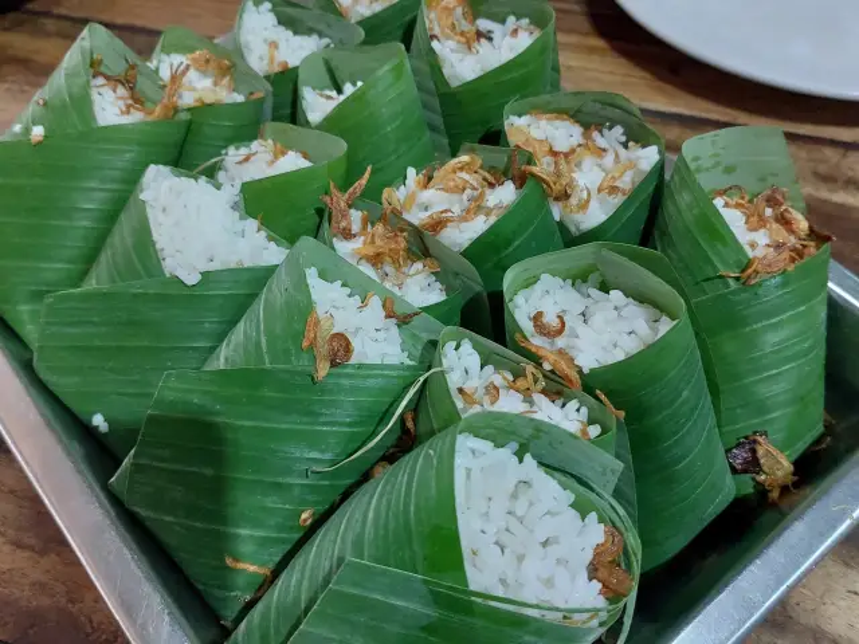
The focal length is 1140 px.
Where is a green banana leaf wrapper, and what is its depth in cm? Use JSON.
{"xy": [736, 313], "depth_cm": 41.7}
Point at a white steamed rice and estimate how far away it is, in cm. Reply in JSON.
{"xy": [522, 530], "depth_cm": 34.4}
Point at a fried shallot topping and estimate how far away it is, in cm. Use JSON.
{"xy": [777, 230], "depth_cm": 43.5}
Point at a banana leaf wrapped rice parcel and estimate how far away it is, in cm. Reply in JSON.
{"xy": [275, 423], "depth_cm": 38.7}
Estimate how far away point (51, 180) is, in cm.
46.6
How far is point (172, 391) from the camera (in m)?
0.384
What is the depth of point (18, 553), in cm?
45.6
